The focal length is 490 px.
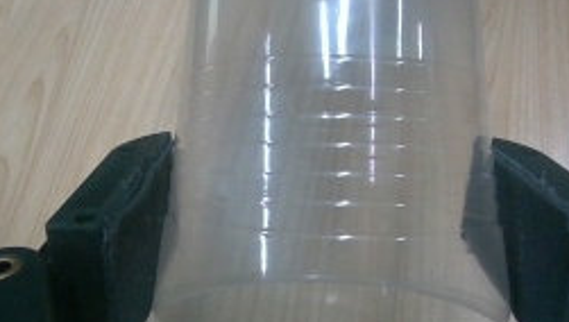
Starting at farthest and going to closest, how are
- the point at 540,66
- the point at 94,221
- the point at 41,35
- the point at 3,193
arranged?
the point at 41,35 > the point at 3,193 > the point at 540,66 > the point at 94,221

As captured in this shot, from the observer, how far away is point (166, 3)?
273 mm

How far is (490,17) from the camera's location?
216mm

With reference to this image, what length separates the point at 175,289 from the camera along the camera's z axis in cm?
8.8

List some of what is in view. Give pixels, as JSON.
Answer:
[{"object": "clear cup", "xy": [336, 164]}]

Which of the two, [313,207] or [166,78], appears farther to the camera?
[166,78]

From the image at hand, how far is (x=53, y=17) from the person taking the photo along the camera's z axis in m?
0.292

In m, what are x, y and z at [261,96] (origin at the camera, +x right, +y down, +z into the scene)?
(-0.004, -0.011, 0.087)

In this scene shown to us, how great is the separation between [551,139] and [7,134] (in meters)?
0.252

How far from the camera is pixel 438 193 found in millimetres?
84

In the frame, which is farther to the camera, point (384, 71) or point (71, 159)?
point (71, 159)

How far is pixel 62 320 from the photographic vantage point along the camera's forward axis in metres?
0.069

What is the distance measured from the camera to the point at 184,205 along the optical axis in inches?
3.61

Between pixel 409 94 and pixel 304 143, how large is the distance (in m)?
0.019

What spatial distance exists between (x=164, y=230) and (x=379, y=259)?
0.133 ft

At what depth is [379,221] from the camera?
0.271ft

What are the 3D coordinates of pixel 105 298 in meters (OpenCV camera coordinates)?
(-0.026, 0.020, 0.072)

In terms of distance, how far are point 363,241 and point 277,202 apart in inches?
0.62
